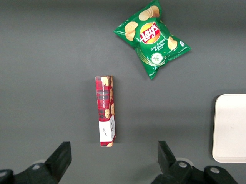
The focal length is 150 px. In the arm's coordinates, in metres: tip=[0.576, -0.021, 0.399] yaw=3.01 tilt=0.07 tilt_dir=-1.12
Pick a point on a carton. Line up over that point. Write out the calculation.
Carton: pixel (105, 111)
Going straight down, the gripper lands at: (124, 96)
Error right in the picture ≈ -0.057 m
Error up in the picture ≈ -0.037 m
Picture right, in the arm's axes = (cos(yaw), sin(yaw)) = (cos(3.01), sin(3.01)) = (-0.991, 0.131)
Picture up, in the arm's axes = (-sin(yaw), cos(yaw)) = (-0.131, -0.991)
Move = error right * picture right + error up * picture up = -0.057 * (-0.991, 0.131) + (-0.037) * (-0.131, -0.991) = (0.061, 0.029) m
New position = tip + move = (0.576, -0.021) + (0.061, 0.029) = (0.637, 0.008) m
Distance to move = sqrt(0.061^2 + 0.029^2) = 0.068 m
Lined up to begin with (within 0.02 m)? 0.068 >= 0.02, so no
